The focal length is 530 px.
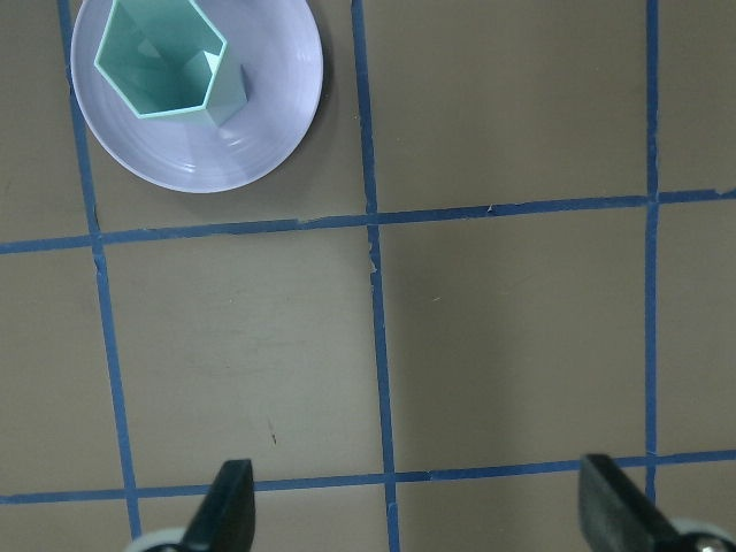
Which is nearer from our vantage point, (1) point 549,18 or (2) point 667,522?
(2) point 667,522

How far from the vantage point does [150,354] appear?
1.582 ft

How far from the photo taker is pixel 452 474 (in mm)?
494

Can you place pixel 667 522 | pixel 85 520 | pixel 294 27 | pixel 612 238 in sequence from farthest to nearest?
1. pixel 85 520
2. pixel 612 238
3. pixel 294 27
4. pixel 667 522

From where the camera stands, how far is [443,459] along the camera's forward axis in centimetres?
49.3

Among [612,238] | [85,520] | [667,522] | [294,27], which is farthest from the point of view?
[85,520]

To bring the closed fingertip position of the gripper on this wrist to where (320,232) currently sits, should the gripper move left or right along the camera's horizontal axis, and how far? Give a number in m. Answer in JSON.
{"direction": "left", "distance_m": 0.057}

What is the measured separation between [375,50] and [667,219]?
0.29m

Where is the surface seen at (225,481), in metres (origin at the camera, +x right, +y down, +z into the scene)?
(-0.036, 0.051, 0.133)

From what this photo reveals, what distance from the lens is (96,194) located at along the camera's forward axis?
1.522 feet

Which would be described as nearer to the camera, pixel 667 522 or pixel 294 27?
pixel 667 522

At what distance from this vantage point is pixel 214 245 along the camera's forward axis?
46.8 centimetres

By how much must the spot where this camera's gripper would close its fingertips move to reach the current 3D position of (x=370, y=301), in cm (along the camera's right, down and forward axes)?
(-1.3, -3.6, 31.4)

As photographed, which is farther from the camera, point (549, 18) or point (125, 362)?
point (125, 362)

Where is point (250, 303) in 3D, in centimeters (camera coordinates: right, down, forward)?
(-10.8, 2.2, 47.5)

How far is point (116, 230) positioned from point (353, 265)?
0.21 meters

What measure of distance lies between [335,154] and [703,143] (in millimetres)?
313

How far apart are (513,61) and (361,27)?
0.13 metres

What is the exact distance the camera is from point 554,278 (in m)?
0.47

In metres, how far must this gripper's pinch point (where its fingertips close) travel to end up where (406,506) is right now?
0.37

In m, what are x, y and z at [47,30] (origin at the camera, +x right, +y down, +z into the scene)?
(-0.272, -0.209, 0.447)

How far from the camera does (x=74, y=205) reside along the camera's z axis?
465mm

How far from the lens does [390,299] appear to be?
0.47m

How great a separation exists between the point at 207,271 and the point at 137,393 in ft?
0.43

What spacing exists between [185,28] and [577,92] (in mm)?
318

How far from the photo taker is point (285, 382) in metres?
0.48

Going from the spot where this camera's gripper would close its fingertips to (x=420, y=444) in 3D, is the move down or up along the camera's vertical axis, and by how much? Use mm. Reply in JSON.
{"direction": "down", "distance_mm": 96}
